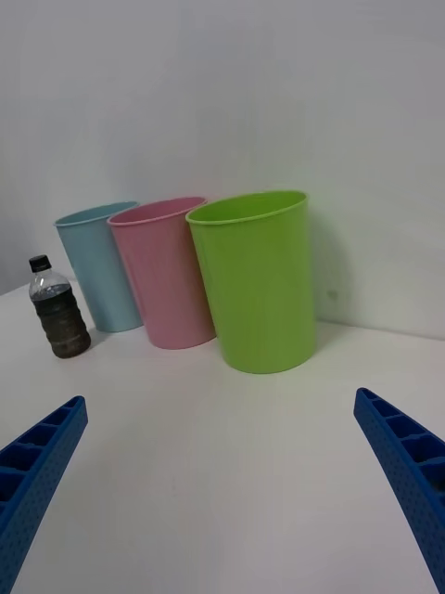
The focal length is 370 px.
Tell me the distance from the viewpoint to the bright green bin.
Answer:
44.7 centimetres, roughly.
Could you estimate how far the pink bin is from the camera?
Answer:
54.6 centimetres.
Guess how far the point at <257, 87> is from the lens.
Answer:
About 50.7 centimetres from the camera.
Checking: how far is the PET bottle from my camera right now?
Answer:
Somewhere near 62.5 centimetres.
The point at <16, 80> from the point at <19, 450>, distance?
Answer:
Best guess: 94.9 centimetres.
